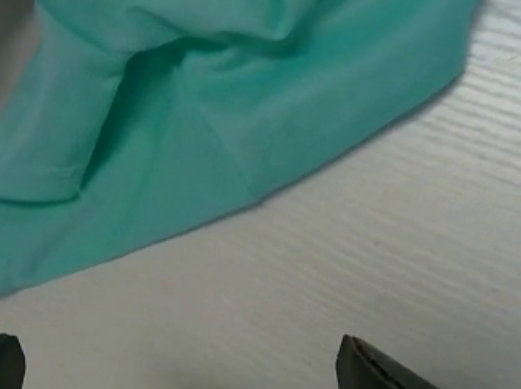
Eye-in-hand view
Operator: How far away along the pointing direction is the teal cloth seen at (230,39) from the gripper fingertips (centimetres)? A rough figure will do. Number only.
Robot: 12
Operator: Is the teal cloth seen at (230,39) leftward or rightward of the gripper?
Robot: right
